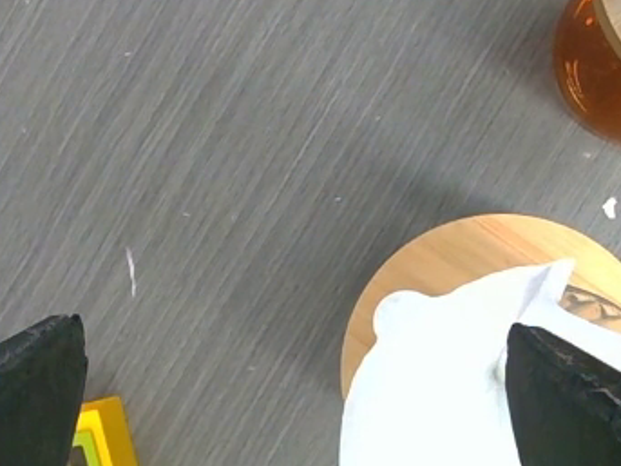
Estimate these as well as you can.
Prompt: At what distance from the camera does pixel [410, 182] appear? Measure in m.
Response: 0.388 m

Prompt: Guess how far pixel [379, 329] is from the lens. Measure in m.
Response: 0.215 m

Prompt: Range to pixel [310, 158]? Measure in m.
Response: 0.395 m

Prompt: What's the distance between pixel [410, 182] and pixel [310, 158]? Measure in m.
Response: 0.051 m

